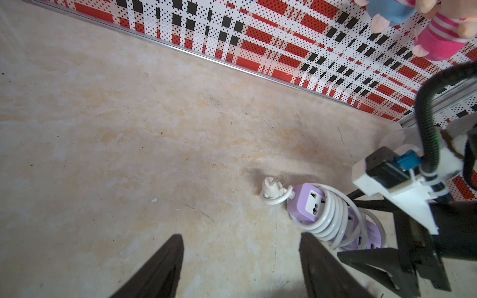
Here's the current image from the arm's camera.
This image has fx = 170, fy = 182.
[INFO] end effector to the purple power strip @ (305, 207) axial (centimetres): 12.9
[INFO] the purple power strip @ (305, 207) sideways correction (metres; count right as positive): 0.100
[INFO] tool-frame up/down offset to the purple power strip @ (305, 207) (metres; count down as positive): 0.107
